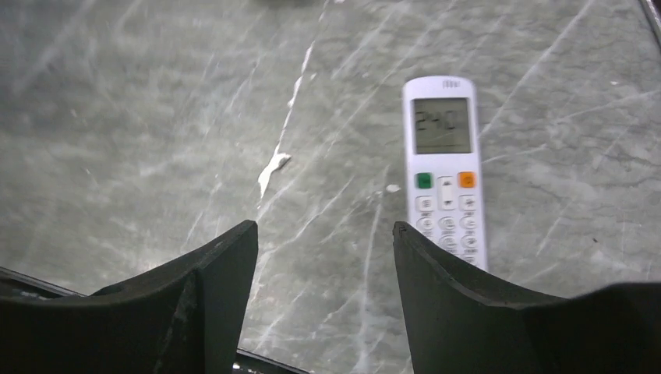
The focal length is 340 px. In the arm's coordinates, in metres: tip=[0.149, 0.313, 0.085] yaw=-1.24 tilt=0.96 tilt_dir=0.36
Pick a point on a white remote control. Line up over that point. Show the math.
White remote control: at (443, 174)
Going straight down, the gripper lands at: (333, 223)
Offset right in the picture ≈ 0.070 m
Offset up in the picture ≈ 0.030 m
Picture right, in the arm's axes = (cos(yaw), sin(yaw)) = (cos(-1.24), sin(-1.24)) = (0.325, -0.946)
Picture up, in the arm's axes = (-sin(yaw), cos(yaw)) = (0.946, 0.325)
Move = offset right * picture right + offset up * picture up = 0.070 * (0.325, -0.946) + 0.030 * (0.946, 0.325) = (0.051, -0.056) m
Goal = tip + move = (0.149, 0.313) + (0.051, -0.056) = (0.200, 0.257) m
Length of the move = sqrt(0.051^2 + (-0.056)^2) = 0.076 m
Lined up already (within 0.02 m)? 0.076 >= 0.02, so no
